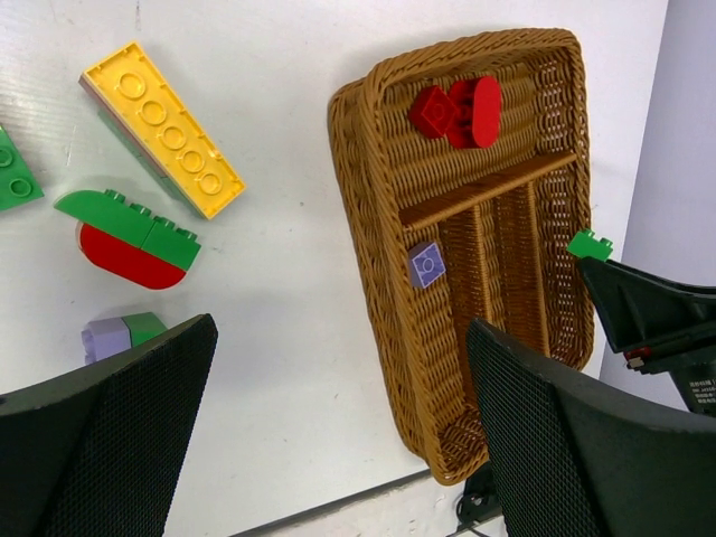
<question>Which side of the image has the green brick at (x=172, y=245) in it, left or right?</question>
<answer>left</answer>
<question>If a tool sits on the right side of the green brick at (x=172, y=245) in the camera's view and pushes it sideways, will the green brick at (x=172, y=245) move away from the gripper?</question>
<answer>yes</answer>
